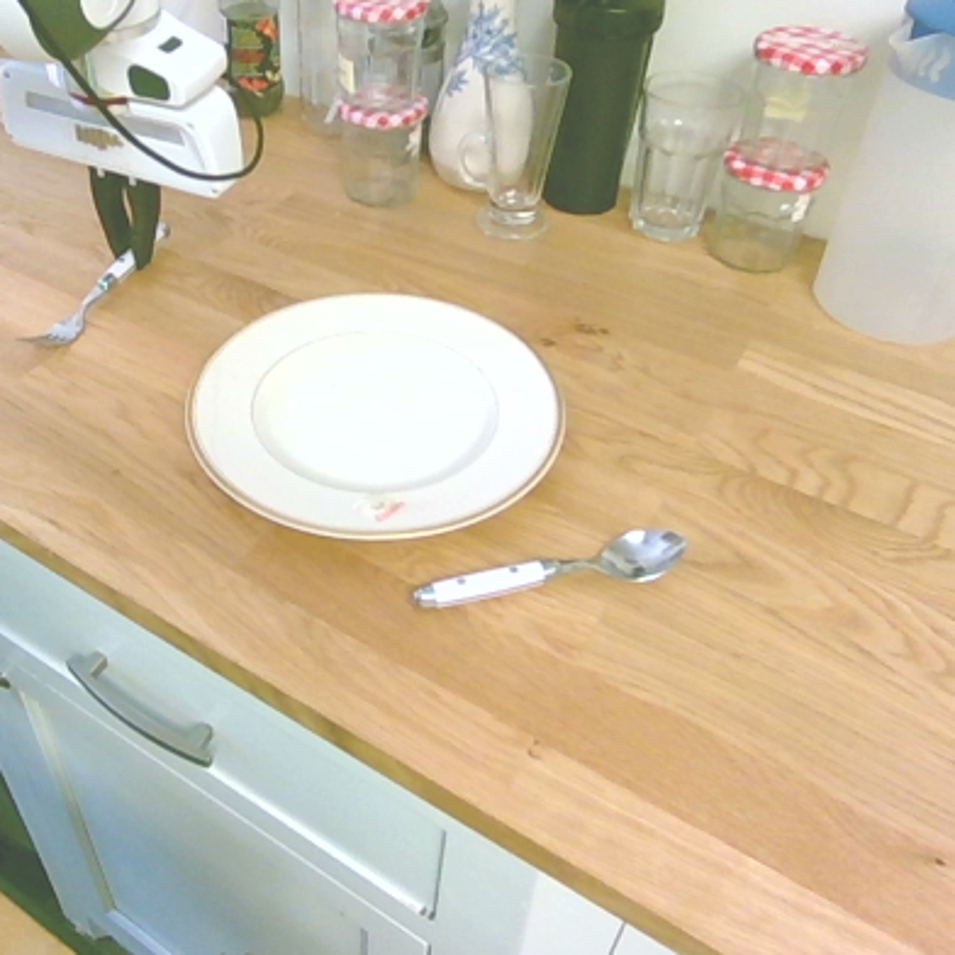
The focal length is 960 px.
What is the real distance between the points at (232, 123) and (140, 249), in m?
0.149
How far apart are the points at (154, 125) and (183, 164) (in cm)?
3.4
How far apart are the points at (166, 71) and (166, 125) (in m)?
0.048
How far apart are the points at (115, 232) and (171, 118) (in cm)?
15.2
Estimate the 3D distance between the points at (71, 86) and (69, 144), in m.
0.080
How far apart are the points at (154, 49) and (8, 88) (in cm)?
14.4
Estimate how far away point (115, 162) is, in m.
0.734
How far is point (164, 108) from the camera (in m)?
0.671
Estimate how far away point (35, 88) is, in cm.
72.3
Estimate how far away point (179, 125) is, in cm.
67.8
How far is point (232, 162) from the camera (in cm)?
71.4
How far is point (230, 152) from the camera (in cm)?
70.7
